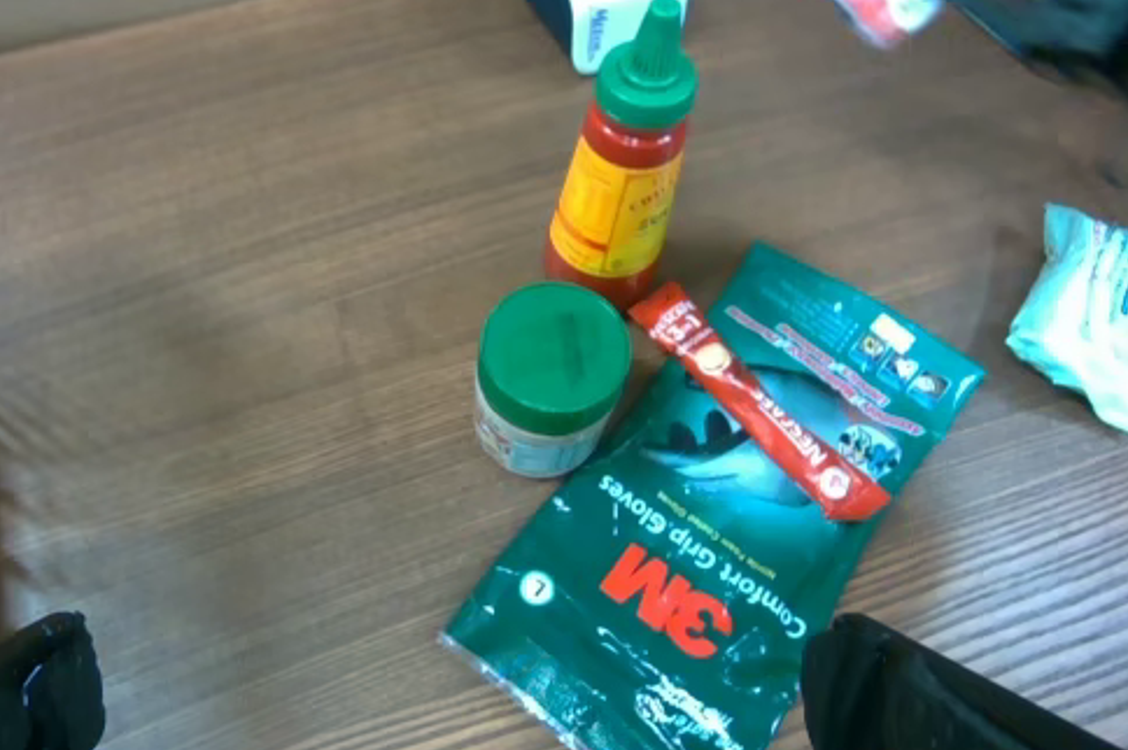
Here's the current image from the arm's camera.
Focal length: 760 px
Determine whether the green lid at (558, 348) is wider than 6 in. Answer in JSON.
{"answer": false}
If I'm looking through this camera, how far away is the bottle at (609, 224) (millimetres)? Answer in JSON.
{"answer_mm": 357}
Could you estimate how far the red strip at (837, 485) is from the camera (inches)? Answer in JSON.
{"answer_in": 14.6}
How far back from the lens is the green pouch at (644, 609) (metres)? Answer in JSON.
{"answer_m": 0.344}
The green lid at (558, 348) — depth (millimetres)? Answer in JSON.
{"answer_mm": 327}
